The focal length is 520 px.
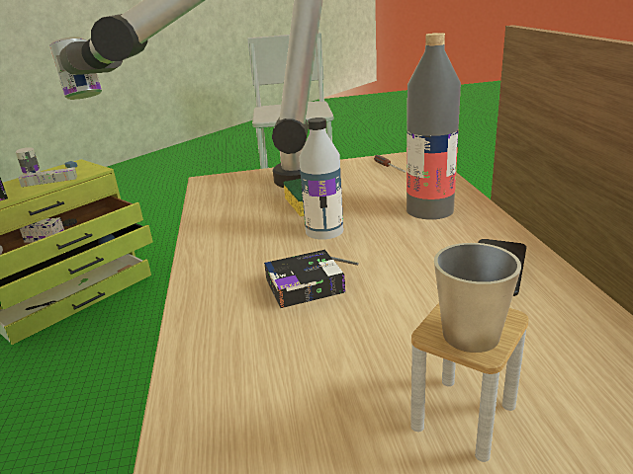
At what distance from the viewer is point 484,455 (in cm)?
47.3

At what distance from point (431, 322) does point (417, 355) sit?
3.5cm

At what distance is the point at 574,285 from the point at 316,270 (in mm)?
359

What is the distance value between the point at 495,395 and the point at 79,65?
3.051ft

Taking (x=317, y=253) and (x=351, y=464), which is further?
(x=317, y=253)

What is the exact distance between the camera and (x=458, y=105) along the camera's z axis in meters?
0.872

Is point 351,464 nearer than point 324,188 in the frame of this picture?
Yes

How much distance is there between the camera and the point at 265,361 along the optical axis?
0.623 metres

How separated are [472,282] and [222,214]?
70.2cm

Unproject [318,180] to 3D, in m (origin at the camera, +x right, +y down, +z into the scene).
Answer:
(0.004, -0.093, 0.854)

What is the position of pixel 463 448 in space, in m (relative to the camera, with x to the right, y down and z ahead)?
(0.138, 0.200, 0.491)

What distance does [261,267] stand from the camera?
0.830m

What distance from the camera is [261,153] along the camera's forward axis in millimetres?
2851

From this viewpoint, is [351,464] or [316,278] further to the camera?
[316,278]

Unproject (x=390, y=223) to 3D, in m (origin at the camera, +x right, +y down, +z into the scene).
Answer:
(0.133, -0.024, 0.941)

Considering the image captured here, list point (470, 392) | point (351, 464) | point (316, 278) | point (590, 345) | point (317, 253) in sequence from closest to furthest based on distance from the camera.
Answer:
point (351, 464) → point (470, 392) → point (590, 345) → point (316, 278) → point (317, 253)

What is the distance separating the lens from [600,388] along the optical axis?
548 mm

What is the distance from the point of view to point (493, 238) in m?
0.863

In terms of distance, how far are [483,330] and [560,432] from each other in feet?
0.539

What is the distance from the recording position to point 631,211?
2.925 ft

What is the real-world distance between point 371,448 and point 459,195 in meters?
0.652

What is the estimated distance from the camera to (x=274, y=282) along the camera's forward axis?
2.381 feet

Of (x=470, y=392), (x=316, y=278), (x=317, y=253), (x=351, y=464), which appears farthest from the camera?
(x=317, y=253)
